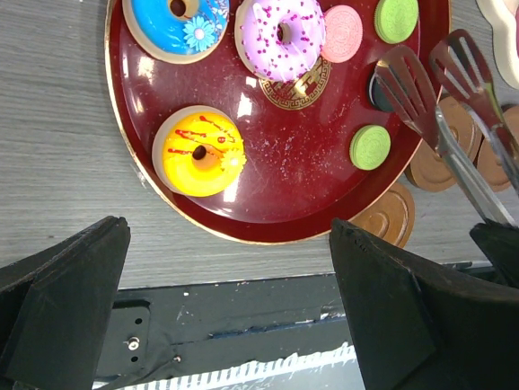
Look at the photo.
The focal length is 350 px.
Question: Depth relative to the camera, the red tray seen at (x=299, y=181) vs the blue donut seen at (x=185, y=35): closer or farther? Format: JSON
Answer: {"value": "farther"}

Question: To place the gold emblem at the blue donut seen at (x=185, y=35), which direction across the image would it travel, left or right? Format: JSON
Answer: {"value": "left"}

Question: Is the gold emblem found to the left or right of the yellow donut seen at (x=199, y=157) in this wrist-cam image? Format: JSON
Answer: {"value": "right"}

Question: With the gold emblem as the fixed target, is the red tray seen at (x=299, y=181) moved down or up in the image? Format: JSON
Answer: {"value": "up"}

Question: To be at the green macaron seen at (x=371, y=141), must the blue donut seen at (x=185, y=35) go farther from the camera or closer to it? Format: JSON
Answer: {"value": "farther"}

